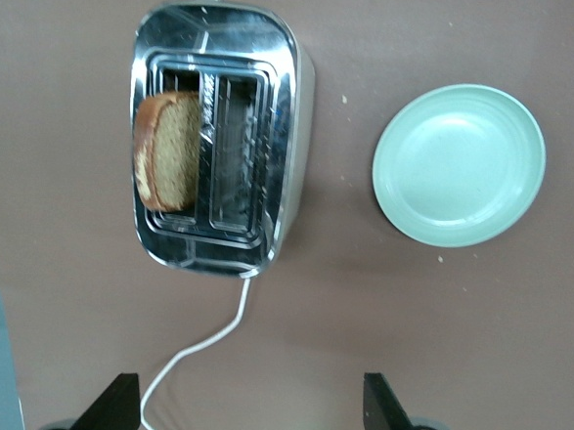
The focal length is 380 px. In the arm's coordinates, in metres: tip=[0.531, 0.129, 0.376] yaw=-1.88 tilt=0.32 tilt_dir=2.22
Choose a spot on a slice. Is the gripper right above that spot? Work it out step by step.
Slice: pixel (166, 145)
Spot straight below the gripper: (320, 188)
Error right in the image ≈ -0.118 m
Error up in the image ≈ 0.081 m
Image right, in the arm's axes = (cos(yaw), sin(yaw)) = (cos(-1.88), sin(-1.88)) = (-0.304, -0.953)
Image up, in the arm's axes = (-sin(yaw), cos(yaw)) = (0.953, -0.304)
Move = error right × image right + error up × image up = -0.118 × (-0.304, -0.953) + 0.081 × (0.953, -0.304) = (0.113, 0.088) m
Target = tip + move = (0.531, 0.129) + (0.113, 0.088) = (0.644, 0.217) m
Distance to move = √(0.113² + 0.088²) = 0.143 m
Lined up (within 0.02 m)? 0.143 ≥ 0.02, so no
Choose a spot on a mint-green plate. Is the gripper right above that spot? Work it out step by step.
Mint-green plate: pixel (460, 159)
Spot straight below the gripper: (320, 188)
Error right in the image ≈ 0.175 m
Error up in the image ≈ 0.042 m
Image right, in the arm's axes = (cos(yaw), sin(yaw)) = (cos(-1.88), sin(-1.88)) = (-0.304, -0.953)
Image up, in the arm's axes = (-sin(yaw), cos(yaw)) = (0.953, -0.304)
Move = error right × image right + error up × image up = 0.175 × (-0.304, -0.953) + 0.042 × (0.953, -0.304) = (-0.013, -0.180) m
Target = tip + move = (0.531, 0.129) + (-0.013, -0.180) = (0.518, -0.051) m
Distance to move = √((-0.013)² + (-0.180)²) = 0.180 m
Lined up (within 0.02 m)? 0.180 ≥ 0.02, so no
